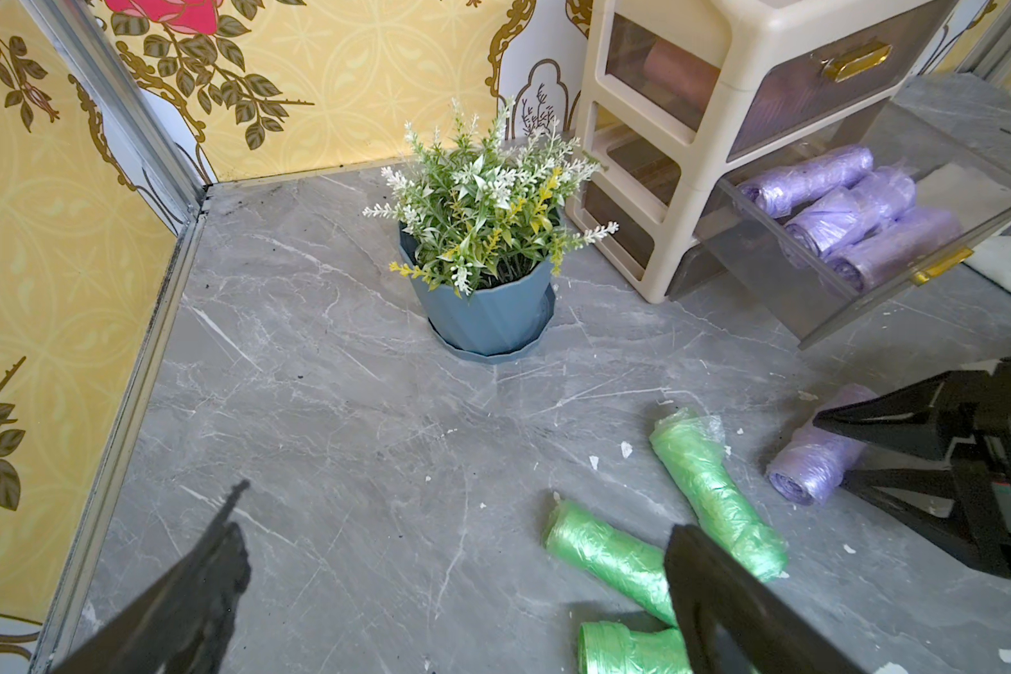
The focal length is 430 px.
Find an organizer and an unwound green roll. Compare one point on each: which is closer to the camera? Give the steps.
Organizer: pixel (755, 36), depth ~ 24.6 cm
Unwound green roll: pixel (606, 552), depth ~ 29.3 cm
Comparison: 24.6 < 29.3
Closer to the camera: organizer
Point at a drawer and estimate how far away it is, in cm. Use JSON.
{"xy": [807, 295], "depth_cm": 29.2}
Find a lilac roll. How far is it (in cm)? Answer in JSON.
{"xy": [807, 469], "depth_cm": 31.0}
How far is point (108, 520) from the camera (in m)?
0.369
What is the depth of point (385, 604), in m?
0.316
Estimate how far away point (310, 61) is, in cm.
54.0
